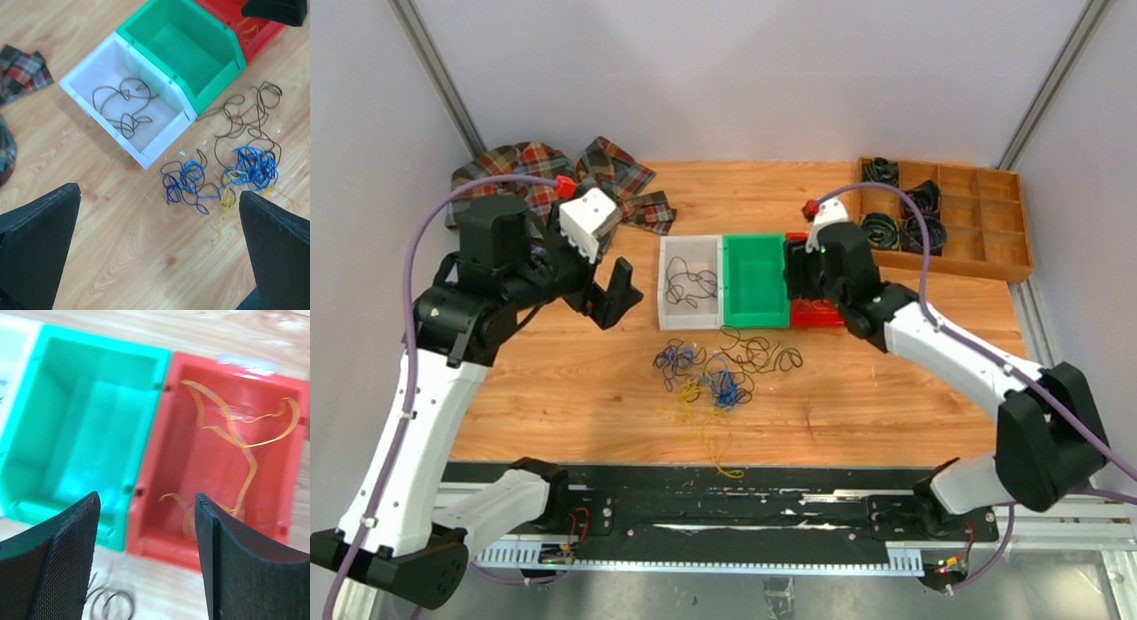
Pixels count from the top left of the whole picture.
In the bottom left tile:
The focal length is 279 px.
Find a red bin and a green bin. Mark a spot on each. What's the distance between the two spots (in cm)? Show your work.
Red bin: pixel (275, 524), depth: about 21.1 cm
Green bin: pixel (81, 420), depth: about 31.1 cm
Difference in the image plane: about 19.9 cm
Depth difference = 31.1 - 21.1 = 10.0 cm
Total distance = sqrt(difference in the image plane^2 + depth difference^2) = sqrt(19.9^2 + 10.0^2) = 22.3 cm
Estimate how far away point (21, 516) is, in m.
0.26
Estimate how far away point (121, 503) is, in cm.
21.7
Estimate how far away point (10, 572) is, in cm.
5.9
